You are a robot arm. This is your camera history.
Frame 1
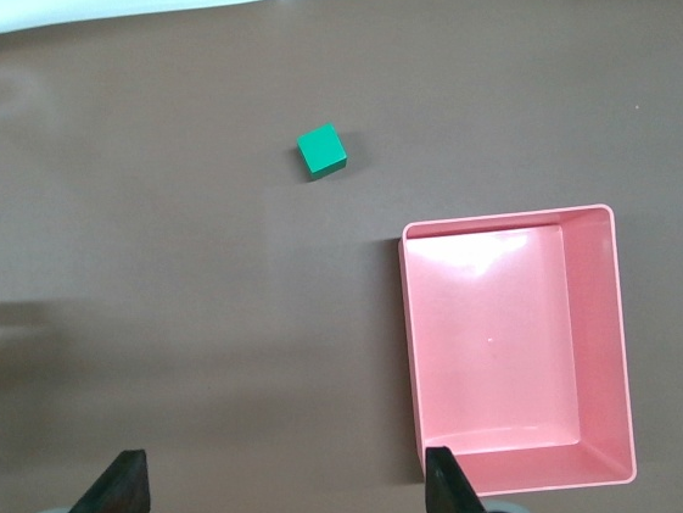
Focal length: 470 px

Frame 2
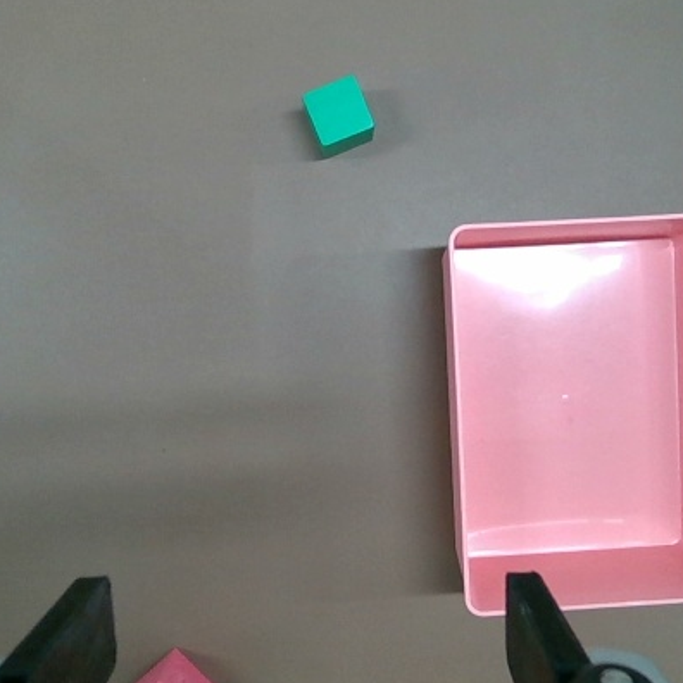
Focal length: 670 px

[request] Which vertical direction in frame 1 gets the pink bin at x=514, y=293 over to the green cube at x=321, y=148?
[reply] Up.
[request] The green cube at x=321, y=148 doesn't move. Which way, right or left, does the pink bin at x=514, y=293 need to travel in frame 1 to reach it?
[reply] Left.
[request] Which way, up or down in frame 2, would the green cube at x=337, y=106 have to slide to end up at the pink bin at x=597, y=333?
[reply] Down.
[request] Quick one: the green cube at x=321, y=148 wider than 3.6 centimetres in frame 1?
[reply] Yes.
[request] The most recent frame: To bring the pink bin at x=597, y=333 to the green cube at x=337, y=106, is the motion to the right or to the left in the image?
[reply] Left.
